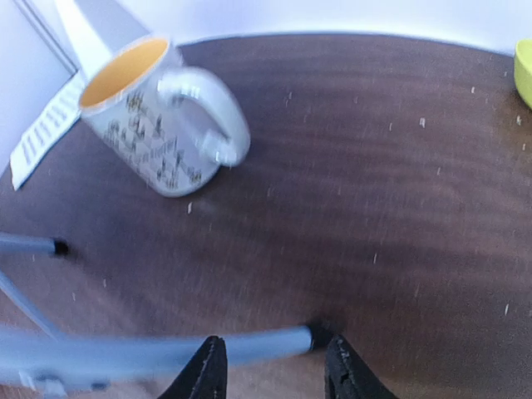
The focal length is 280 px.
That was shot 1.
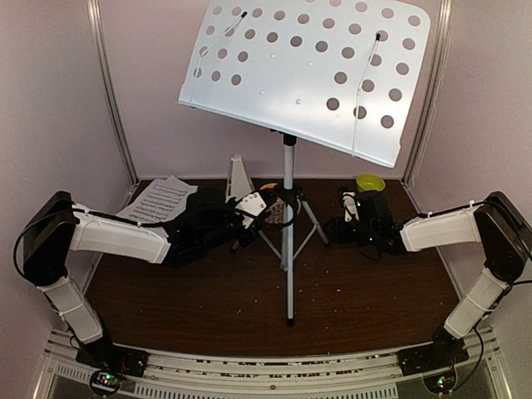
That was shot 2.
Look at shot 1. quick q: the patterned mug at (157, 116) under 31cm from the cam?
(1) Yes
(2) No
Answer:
1
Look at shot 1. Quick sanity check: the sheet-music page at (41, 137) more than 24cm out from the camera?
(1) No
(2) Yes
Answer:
2
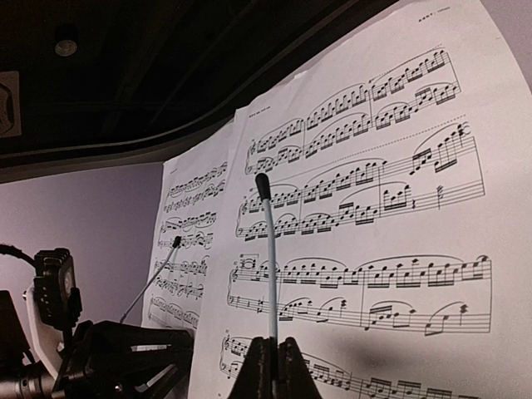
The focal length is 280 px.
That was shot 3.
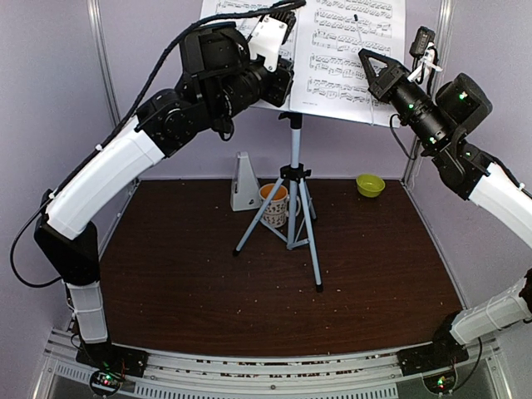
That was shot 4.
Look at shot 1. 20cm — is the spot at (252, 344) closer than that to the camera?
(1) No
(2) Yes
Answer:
2
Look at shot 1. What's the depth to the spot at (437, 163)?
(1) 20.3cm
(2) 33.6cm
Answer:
1
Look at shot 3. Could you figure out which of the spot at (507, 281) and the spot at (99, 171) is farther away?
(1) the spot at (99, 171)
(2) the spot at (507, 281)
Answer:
1
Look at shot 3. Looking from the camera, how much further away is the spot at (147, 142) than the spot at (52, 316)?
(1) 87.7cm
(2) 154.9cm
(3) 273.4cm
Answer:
3
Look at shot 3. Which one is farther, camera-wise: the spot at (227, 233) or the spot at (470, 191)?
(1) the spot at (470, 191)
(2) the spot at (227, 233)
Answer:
2
